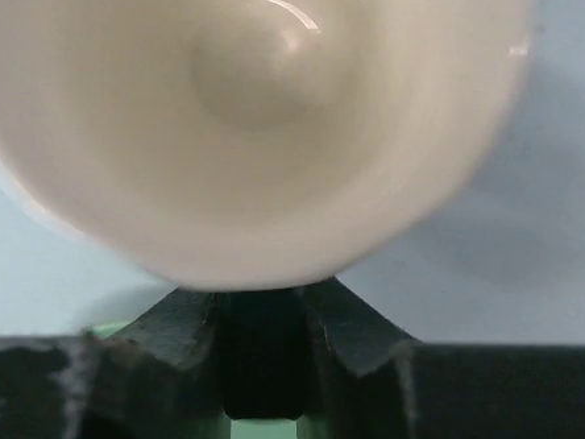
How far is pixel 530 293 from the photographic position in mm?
206

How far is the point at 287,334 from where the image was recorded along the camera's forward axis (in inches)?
3.97

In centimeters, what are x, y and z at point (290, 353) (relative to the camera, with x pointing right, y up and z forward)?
(-0.1, -2.6, 10.2)

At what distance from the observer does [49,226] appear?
0.180 meters

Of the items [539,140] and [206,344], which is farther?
[539,140]

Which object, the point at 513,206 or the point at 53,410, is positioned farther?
the point at 513,206

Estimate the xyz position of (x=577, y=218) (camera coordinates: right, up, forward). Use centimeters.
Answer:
(11.0, 0.1, 20.3)

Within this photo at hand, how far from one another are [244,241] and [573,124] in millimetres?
167

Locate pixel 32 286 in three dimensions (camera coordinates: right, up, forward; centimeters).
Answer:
(-9.4, -2.4, 18.2)

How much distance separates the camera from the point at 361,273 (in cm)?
19.6

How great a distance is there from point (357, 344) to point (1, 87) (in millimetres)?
67

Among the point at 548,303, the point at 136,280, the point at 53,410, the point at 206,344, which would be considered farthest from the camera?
the point at 548,303

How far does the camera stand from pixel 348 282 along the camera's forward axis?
0.196m

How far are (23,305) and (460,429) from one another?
0.186 metres

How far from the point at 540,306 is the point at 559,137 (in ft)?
0.215

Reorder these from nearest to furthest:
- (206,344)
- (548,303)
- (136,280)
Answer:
(206,344) → (136,280) → (548,303)

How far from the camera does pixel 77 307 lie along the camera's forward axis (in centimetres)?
18.5

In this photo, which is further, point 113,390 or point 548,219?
point 548,219

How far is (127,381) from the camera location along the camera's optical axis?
4.2 centimetres

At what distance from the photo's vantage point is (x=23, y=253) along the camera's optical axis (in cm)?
18.0

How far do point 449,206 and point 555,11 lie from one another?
0.082 m

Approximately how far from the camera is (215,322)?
0.089 m

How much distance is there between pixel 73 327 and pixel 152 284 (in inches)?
1.30
